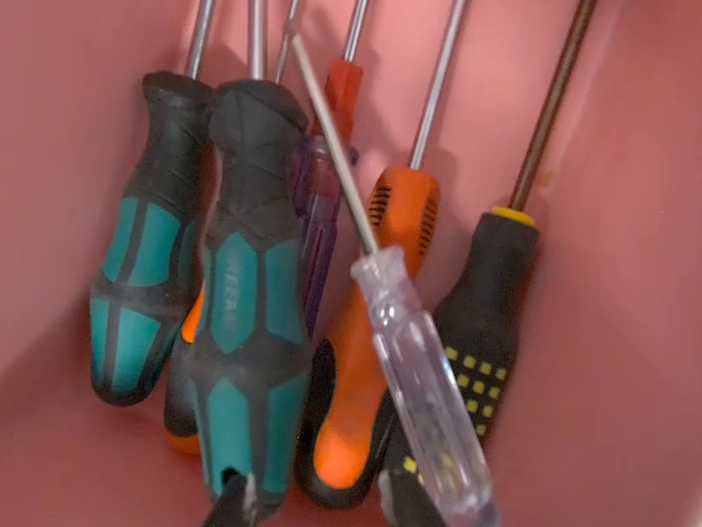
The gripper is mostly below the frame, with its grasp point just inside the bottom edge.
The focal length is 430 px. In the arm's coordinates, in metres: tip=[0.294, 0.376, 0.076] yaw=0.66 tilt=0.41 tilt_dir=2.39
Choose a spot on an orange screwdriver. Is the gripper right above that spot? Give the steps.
Orange screwdriver: pixel (349, 410)
Where the gripper would land: (321, 423)
Offset right in the picture ≈ 0.009 m
Offset up in the picture ≈ 0.005 m
Picture right, in the arm's axes = (cos(yaw), sin(yaw)) = (cos(0.66), sin(0.66)) = (0.790, 0.613)
Picture up, in the arm's axes = (-sin(yaw), cos(yaw)) = (-0.613, 0.790)
Move = offset right × picture right + offset up × picture up = 0.009 × (0.790, 0.613) + 0.005 × (-0.613, 0.790) = (0.004, 0.009) m
Target = tip + move = (0.294, 0.376) + (0.004, 0.009) = (0.298, 0.385) m
Length of the move = √(0.004² + 0.009²) = 0.010 m
Lined up (within 0.02 m)? 0.010 < 0.02, so yes
